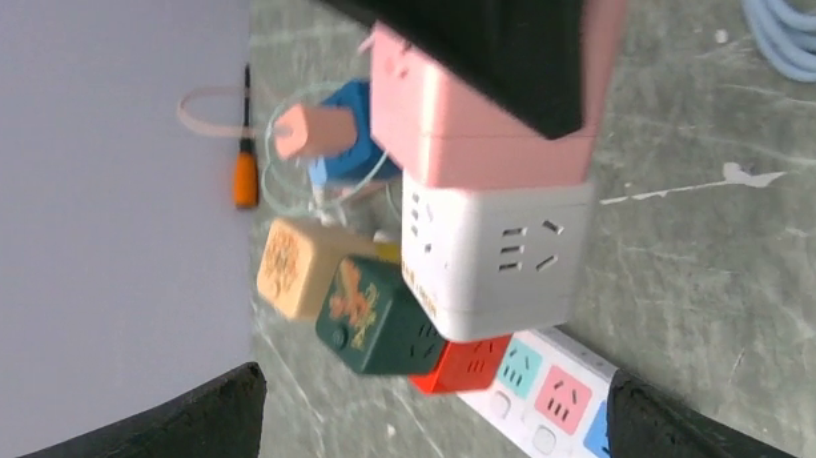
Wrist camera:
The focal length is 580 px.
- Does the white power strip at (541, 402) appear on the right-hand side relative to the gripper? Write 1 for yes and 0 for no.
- 1
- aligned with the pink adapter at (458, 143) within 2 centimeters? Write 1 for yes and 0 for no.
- 0
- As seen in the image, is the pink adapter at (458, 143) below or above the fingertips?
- Above.
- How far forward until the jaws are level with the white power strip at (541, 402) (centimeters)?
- Approximately 11.3 centimeters.
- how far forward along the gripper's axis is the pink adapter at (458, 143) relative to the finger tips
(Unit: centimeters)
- Approximately 5.8 centimeters.
